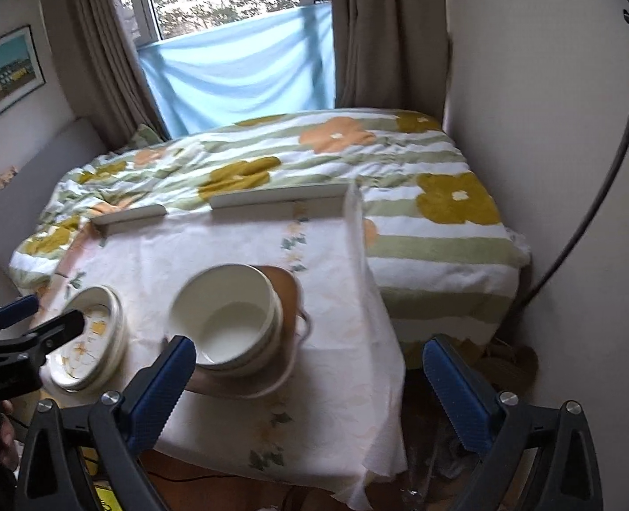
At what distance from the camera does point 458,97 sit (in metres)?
0.960

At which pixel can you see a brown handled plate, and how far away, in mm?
[287,288], 263 mm

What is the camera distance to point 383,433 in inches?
7.39

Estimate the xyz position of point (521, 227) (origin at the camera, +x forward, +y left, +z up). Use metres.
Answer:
(0.669, -0.645, 0.091)

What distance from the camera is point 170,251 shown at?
0.419m

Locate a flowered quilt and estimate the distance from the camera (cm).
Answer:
[351, 173], 83.2 cm

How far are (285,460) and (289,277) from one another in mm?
184

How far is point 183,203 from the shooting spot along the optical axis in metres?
0.833

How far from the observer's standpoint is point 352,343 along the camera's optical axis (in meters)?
0.284

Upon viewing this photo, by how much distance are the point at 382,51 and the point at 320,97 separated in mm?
479

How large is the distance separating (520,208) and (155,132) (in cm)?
193.6

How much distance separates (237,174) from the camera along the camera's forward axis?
2.958ft

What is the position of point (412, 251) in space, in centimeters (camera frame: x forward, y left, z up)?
(59.1, -22.1, 1.0)

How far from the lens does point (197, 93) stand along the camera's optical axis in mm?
1320

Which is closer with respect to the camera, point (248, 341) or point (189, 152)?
point (248, 341)

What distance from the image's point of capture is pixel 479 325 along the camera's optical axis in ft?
1.860

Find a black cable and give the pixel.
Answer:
(596,208)

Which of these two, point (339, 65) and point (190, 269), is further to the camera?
point (339, 65)

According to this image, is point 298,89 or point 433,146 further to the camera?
point 298,89

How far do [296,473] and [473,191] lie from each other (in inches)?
31.12
